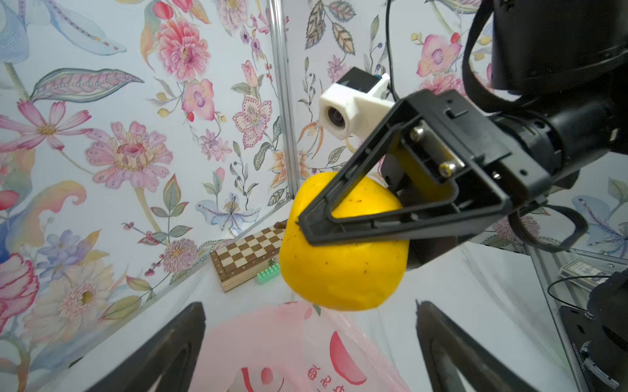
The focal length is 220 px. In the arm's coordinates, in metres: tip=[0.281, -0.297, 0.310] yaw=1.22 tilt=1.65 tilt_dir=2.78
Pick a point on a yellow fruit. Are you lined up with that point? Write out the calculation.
Yellow fruit: at (343, 271)
Where the gripper would land if lowered vertically: below the image
Error right in the image ≈ 0.016 m
Error up in the image ≈ 0.007 m
Image right, in the arm's axes = (cos(yaw), sin(yaw)) = (cos(1.22), sin(1.22)) = (0.344, 0.939)
Image up, in the arm's axes = (-sin(yaw), cos(yaw)) = (-0.939, 0.344)
Move = error right × image right + error up × image up = 0.016 × (0.344, 0.939) + 0.007 × (-0.939, 0.344) = (-0.001, 0.017) m
Target = tip + move = (0.281, -0.297) + (-0.001, 0.017) = (0.280, -0.280) m
Distance to move = √((-0.001)² + 0.017²) = 0.017 m
Lined up (within 0.02 m)? 0.017 < 0.02, so yes
